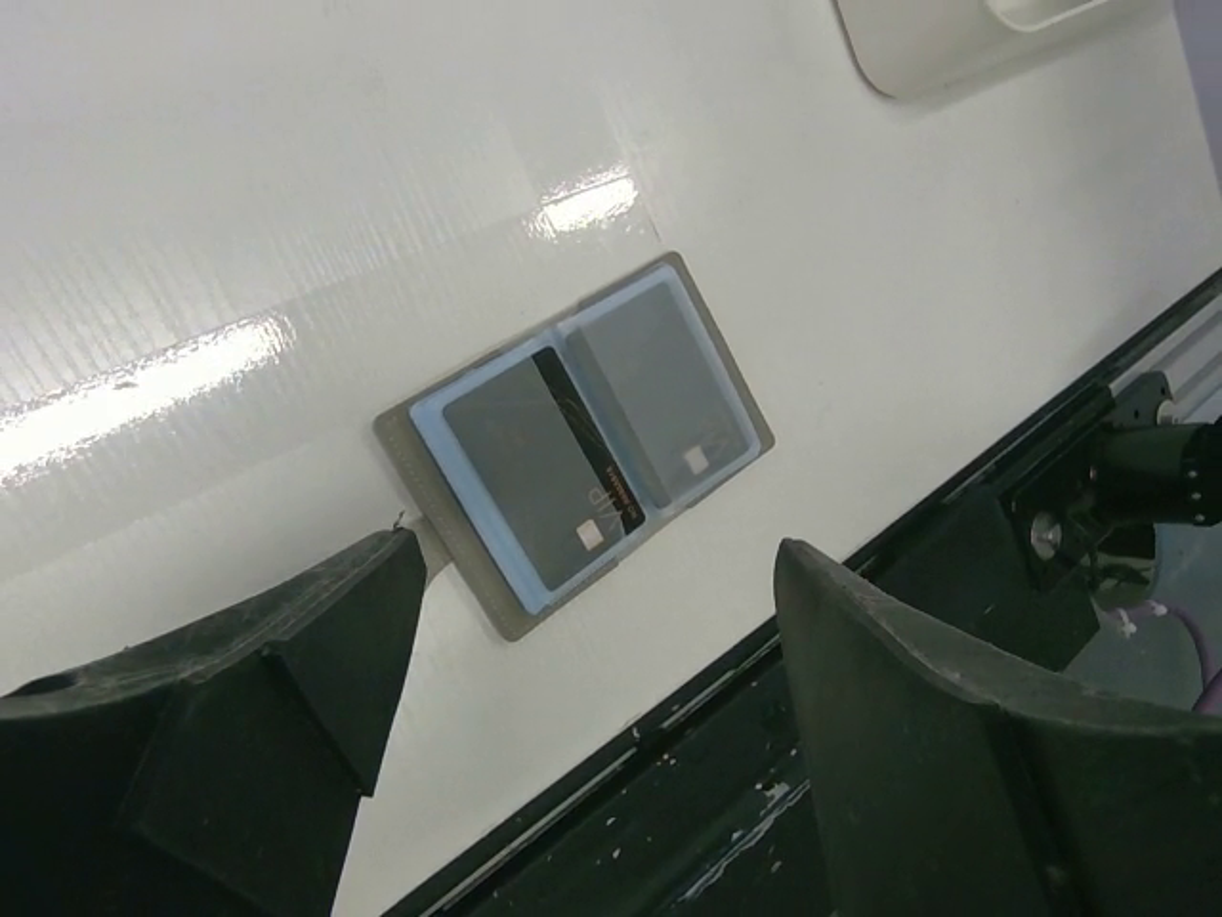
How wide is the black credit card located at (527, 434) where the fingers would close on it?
approximately 51 mm

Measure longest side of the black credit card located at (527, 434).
approximately 84 mm

